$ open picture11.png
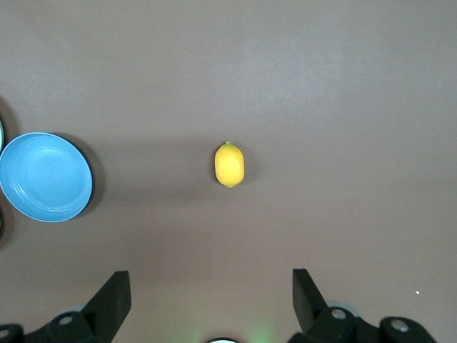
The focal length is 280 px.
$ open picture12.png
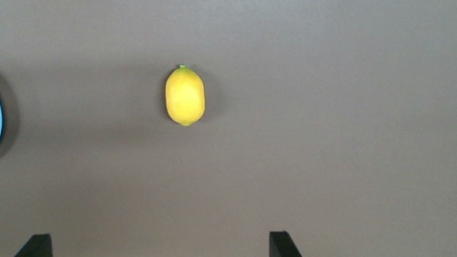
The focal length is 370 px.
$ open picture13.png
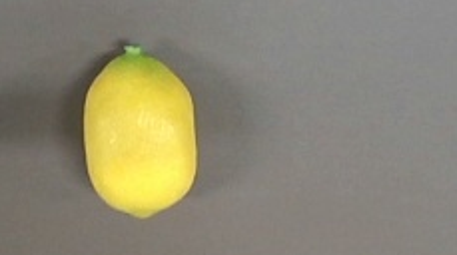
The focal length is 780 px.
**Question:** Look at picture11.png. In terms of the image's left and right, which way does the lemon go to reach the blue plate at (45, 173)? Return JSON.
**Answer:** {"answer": "left"}

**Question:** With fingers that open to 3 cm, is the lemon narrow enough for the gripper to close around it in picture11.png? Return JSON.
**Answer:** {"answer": false}

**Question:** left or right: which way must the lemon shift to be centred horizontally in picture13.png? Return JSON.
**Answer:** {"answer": "right"}

